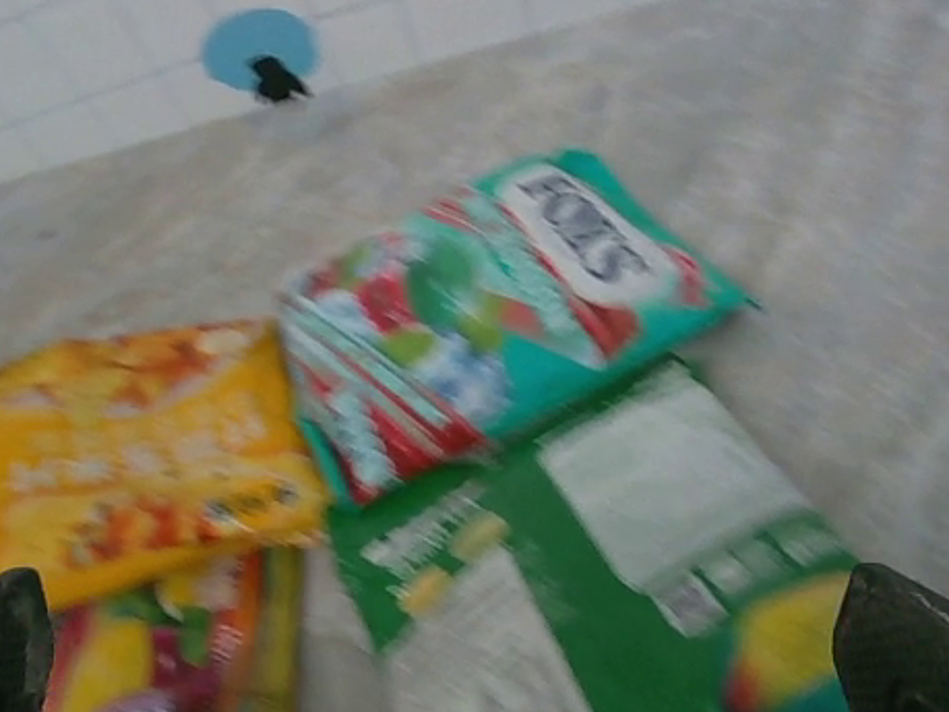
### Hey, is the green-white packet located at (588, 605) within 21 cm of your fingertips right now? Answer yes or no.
Yes

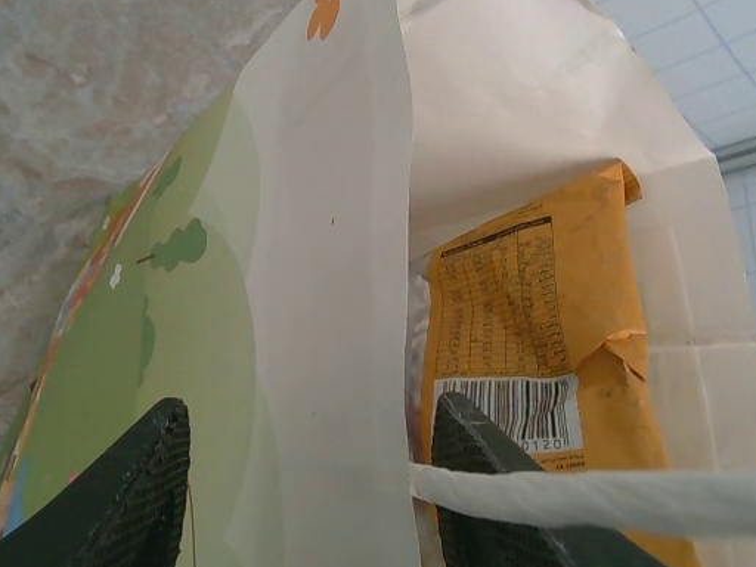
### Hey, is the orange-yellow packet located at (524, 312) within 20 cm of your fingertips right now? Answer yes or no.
Yes

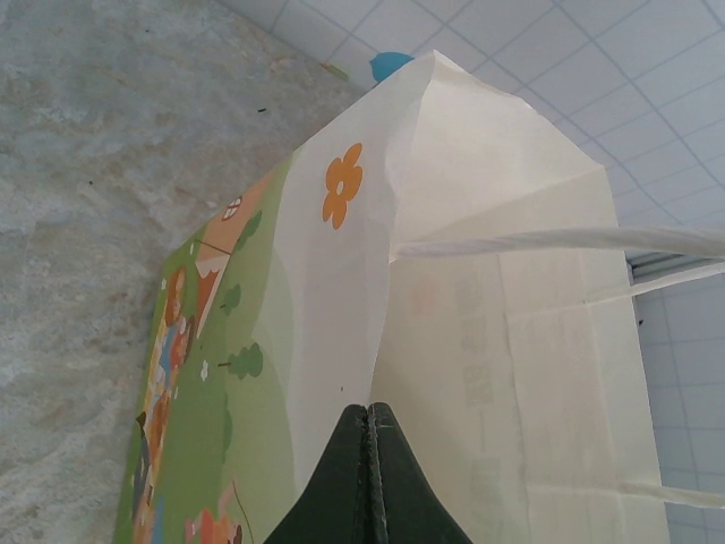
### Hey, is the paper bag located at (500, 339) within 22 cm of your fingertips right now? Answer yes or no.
Yes

